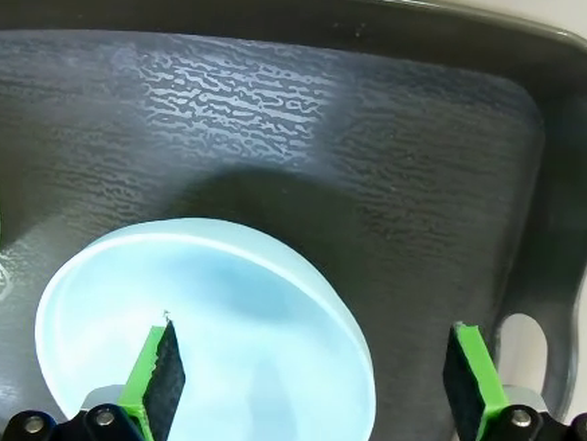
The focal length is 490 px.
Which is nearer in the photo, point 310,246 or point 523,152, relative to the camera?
point 523,152

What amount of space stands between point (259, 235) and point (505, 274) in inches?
3.84

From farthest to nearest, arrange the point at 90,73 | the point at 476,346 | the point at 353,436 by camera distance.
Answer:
the point at 90,73 → the point at 353,436 → the point at 476,346

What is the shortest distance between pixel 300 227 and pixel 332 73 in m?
0.057

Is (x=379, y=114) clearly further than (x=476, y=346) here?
Yes

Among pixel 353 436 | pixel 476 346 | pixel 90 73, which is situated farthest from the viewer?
pixel 90 73

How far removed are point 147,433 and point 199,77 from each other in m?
0.114

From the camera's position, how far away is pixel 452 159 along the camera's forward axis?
16.1 cm

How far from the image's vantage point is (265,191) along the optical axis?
0.174m

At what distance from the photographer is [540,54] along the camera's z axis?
0.417ft

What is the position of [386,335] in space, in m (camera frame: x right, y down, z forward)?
(0.037, 0.047, 0.191)

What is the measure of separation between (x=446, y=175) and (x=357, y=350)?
0.230ft

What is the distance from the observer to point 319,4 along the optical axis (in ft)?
0.419

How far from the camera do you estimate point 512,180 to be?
0.161 m

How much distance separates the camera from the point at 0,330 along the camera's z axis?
0.221 metres

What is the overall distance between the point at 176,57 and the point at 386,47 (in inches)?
2.79

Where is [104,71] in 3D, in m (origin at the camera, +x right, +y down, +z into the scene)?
(-0.070, -0.054, 0.164)

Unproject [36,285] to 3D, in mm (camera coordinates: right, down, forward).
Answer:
(-120, 31, 206)

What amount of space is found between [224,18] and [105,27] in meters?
0.048

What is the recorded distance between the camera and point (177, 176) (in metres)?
0.176

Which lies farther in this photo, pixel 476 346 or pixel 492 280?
pixel 492 280

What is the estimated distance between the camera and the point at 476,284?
178mm

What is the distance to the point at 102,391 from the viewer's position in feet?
0.361
